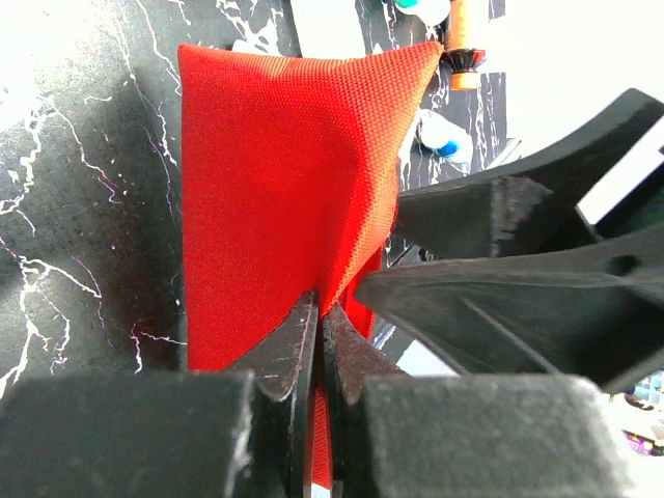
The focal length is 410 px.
I'd like to know which is nearer the camera: the surface at (134, 219) or the surface at (332, 67). The surface at (332, 67).
quick check: the surface at (133, 218) or the surface at (246, 228) closer to cam? The surface at (246, 228).
When you look at this picture and think about how far things are from the camera, which would you say is nearer, the surface at (640, 122) or the surface at (442, 284)? The surface at (442, 284).
How far away from the viewer does the surface at (642, 242) sit? Use centimetres. Roughly is fine. 11 centimeters.
